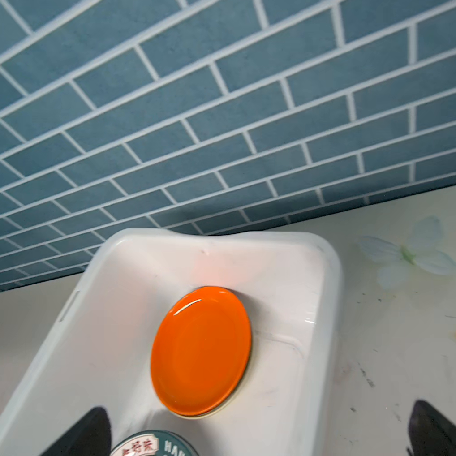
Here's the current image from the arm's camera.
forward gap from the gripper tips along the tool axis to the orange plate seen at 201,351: 0.236 m
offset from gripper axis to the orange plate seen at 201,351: 0.066 m left, 0.207 m down
